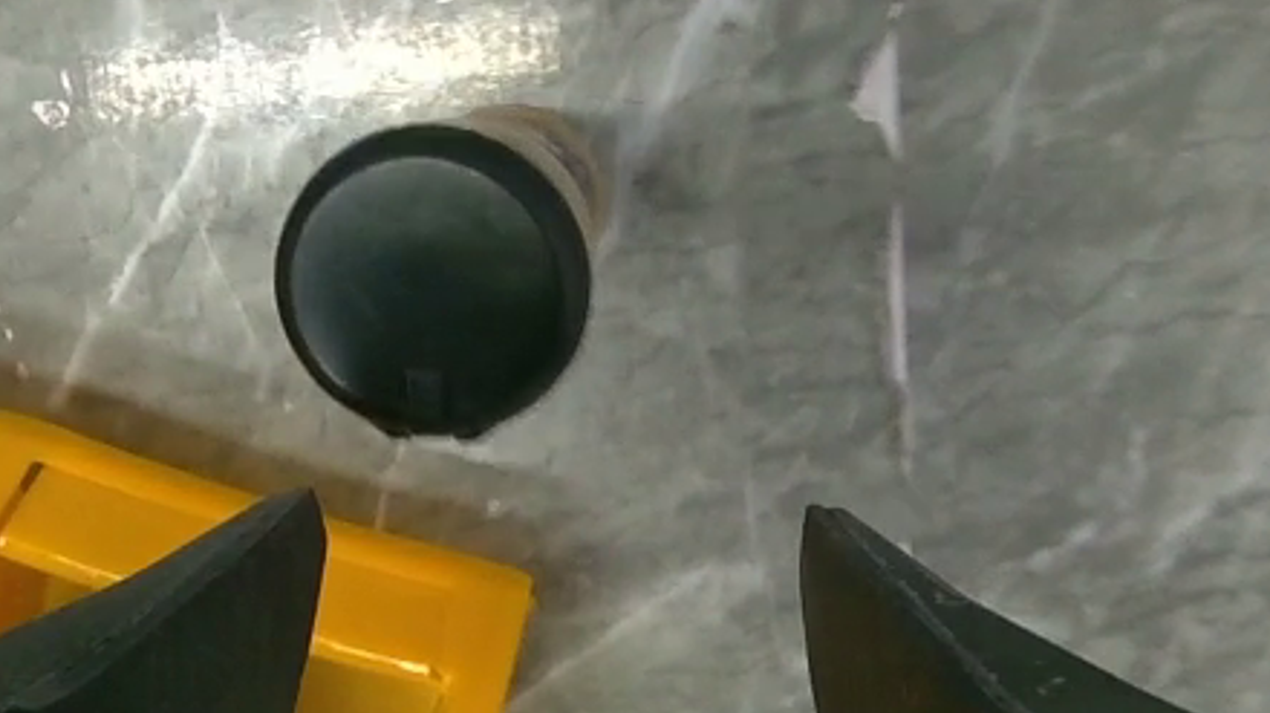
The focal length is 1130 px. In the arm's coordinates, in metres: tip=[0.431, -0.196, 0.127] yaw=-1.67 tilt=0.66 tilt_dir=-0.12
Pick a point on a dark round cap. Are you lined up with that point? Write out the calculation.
Dark round cap: pixel (431, 261)
Going straight down, the gripper lands at: (573, 364)
Gap right in the picture: about -0.017 m
Gap up in the picture: about 0.035 m
Picture right, in the arm's axes = (cos(yaw), sin(yaw)) = (cos(-1.67), sin(-1.67)) = (-0.099, -0.995)
Picture up, in the arm's axes = (-sin(yaw), cos(yaw)) = (0.995, -0.099)
Move = gap right * picture right + gap up * picture up = -0.017 * (-0.099, -0.995) + 0.035 * (0.995, -0.099) = (0.037, 0.013) m
Target = tip + move = (0.431, -0.196) + (0.037, 0.013) = (0.468, -0.183) m
Distance to move = sqrt(0.037^2 + 0.013^2) = 0.039 m
Lined up (within 0.02 m)? 0.039 >= 0.02, so no
